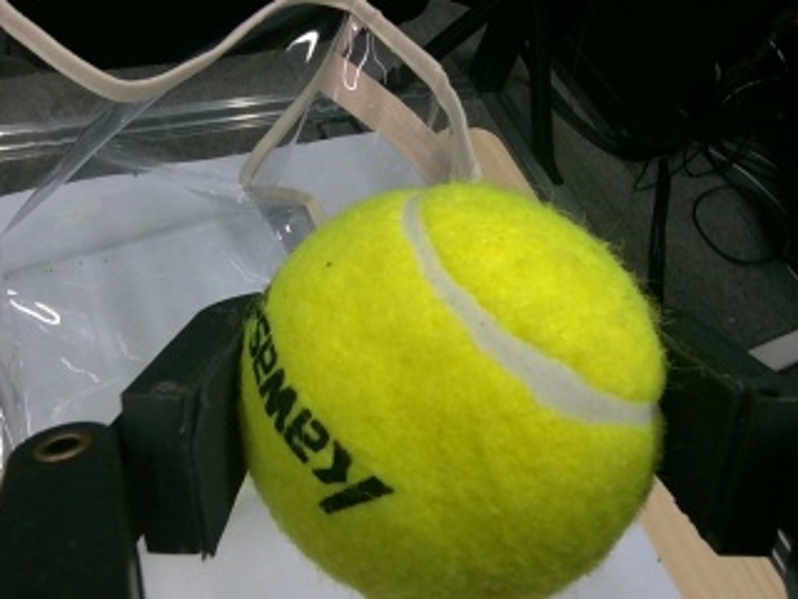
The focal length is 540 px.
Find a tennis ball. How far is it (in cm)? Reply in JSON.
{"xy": [455, 363], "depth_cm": 6.3}
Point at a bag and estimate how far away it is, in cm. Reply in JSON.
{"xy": [66, 230], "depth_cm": 37.4}
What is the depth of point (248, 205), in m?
0.42
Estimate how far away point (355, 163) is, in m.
0.47
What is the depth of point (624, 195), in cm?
148.1
